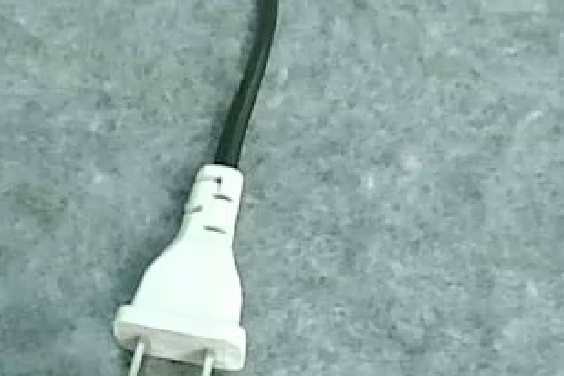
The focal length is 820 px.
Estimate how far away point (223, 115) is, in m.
0.172
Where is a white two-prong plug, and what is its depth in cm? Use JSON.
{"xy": [185, 313], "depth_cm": 14.5}
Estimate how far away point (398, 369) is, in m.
0.155
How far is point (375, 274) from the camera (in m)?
0.161
